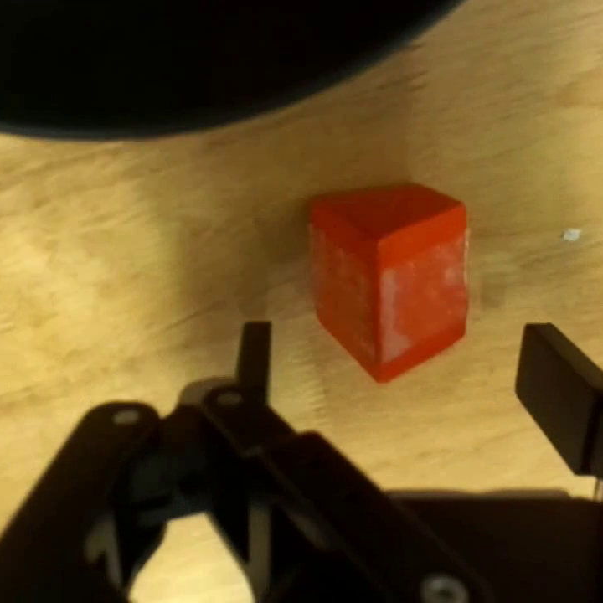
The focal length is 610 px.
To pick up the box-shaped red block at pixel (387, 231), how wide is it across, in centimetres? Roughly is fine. 4
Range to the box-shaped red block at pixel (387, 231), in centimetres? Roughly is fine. 14
